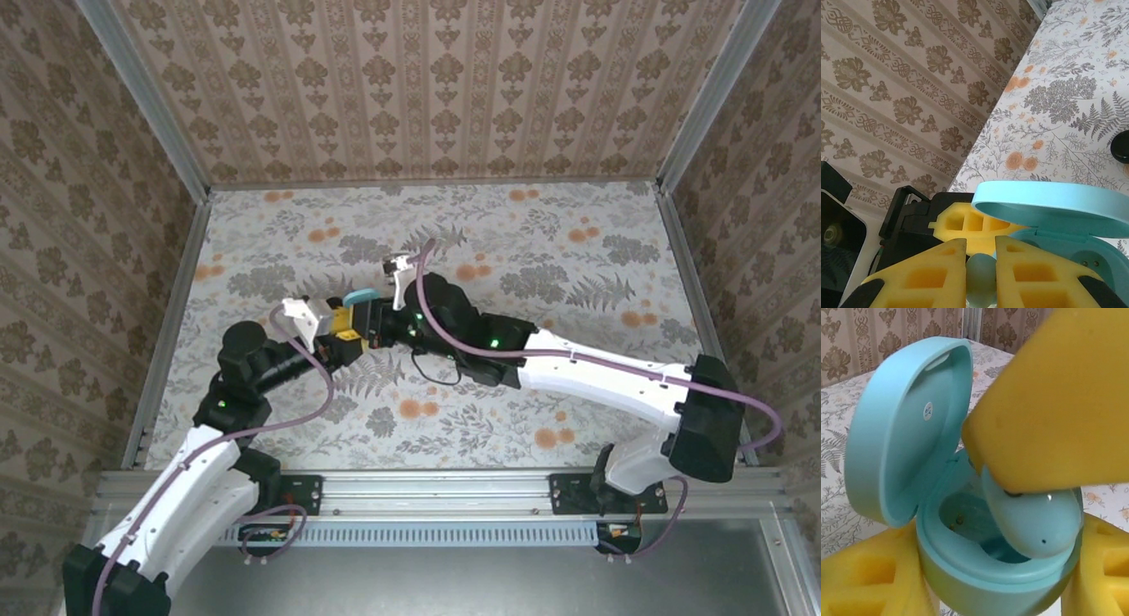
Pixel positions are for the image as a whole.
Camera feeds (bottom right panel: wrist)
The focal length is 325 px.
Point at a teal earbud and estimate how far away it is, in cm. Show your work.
Location: (1043, 524)
Endpoints: (989, 508), (1072, 529)
Span in pixels = √((1072 − 989)² + (529 − 508)²) = 86 px
True span ≈ 1.6 cm
Distance = focal length × true span ÷ span in pixels = 325 × 1.6 ÷ 86 = 6.0 cm
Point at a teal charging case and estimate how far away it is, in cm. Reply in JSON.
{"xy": [997, 570], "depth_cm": 6.2}
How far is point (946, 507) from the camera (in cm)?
7.4
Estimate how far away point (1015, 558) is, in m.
0.066
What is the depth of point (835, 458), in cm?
45.8
